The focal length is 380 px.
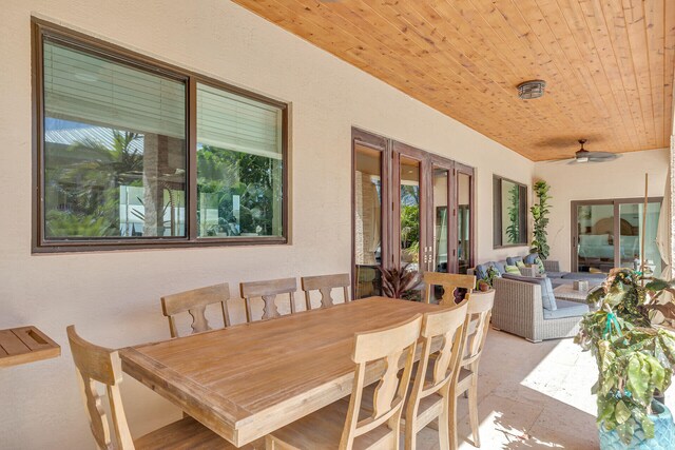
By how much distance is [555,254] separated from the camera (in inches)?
355

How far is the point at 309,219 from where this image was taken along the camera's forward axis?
3.35 metres

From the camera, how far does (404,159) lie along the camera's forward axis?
474 cm

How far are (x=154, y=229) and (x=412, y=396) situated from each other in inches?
71.0

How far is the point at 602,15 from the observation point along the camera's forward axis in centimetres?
283

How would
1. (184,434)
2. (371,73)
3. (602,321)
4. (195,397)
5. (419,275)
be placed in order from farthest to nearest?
(419,275) > (371,73) > (602,321) > (184,434) > (195,397)

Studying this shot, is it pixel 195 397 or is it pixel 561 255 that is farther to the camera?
pixel 561 255

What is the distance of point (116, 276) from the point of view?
7.00 feet

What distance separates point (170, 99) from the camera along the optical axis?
2.51 m

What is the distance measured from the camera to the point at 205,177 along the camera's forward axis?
2.68m

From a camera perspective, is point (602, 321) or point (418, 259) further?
point (418, 259)

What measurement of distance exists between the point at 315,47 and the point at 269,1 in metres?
0.76

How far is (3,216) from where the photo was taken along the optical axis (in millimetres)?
1780

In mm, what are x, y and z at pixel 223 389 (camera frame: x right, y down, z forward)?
(-390, 560, 1290)

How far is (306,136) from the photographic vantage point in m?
3.33

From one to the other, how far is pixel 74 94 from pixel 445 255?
197 inches

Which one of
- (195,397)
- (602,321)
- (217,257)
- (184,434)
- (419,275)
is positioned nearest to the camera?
(195,397)

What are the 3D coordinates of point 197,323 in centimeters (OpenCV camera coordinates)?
(-78, 54, 210)

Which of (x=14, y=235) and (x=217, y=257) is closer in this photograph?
(x=14, y=235)

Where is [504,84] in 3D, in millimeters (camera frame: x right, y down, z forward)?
(1880, -1578, 4262)

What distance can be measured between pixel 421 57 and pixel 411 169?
159cm

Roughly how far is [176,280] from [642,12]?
12.5 feet

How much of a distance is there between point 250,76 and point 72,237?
65.3 inches
